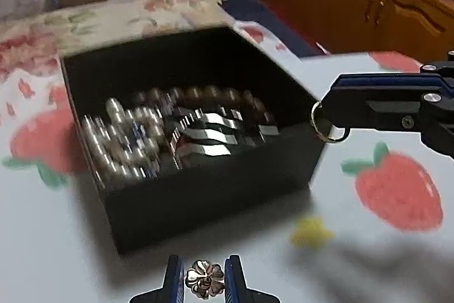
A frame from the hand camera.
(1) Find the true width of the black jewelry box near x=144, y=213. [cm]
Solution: 13.5 cm
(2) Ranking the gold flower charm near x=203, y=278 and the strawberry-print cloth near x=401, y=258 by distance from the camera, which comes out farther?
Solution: The strawberry-print cloth
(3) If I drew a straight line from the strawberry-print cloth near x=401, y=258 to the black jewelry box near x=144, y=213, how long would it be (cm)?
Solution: 15.5 cm
